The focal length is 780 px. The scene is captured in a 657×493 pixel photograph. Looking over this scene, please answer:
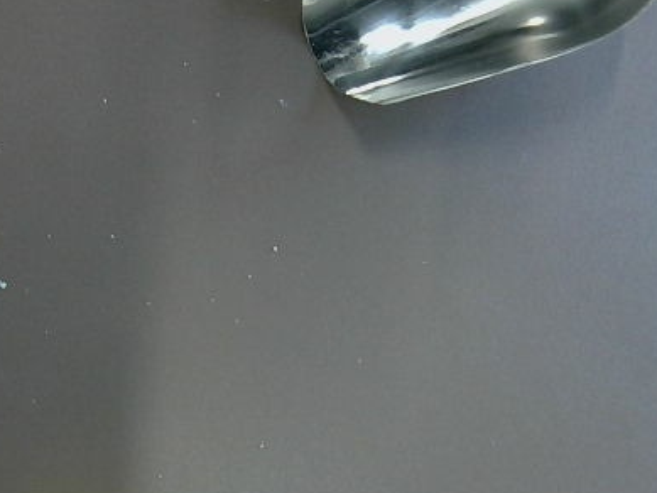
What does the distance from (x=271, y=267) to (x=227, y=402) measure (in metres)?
0.063

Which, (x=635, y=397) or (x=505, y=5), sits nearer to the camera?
(x=505, y=5)

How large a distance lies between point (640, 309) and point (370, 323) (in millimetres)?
120

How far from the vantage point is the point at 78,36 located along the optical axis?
0.333 metres

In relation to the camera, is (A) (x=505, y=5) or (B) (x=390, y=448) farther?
(B) (x=390, y=448)

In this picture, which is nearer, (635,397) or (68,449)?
(68,449)

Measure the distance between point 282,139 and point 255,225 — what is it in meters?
0.039

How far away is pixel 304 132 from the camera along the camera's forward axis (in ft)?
1.123

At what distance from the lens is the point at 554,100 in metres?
0.352

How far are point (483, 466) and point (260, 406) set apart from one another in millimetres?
104

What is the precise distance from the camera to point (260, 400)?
34.0cm

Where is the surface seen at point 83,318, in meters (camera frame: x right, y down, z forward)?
(-0.107, 0.031, 0.333)

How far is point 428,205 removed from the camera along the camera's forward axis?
347 millimetres

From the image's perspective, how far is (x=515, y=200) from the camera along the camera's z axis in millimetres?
351

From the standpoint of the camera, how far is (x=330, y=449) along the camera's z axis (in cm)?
34.3

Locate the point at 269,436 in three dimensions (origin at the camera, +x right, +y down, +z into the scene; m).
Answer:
(-0.026, 0.084, 0.341)

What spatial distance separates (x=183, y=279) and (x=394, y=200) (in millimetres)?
98

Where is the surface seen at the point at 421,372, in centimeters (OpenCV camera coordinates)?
(4.1, 5.6, 34.7)

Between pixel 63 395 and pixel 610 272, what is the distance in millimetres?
247

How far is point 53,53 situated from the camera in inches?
13.07

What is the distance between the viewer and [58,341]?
332mm
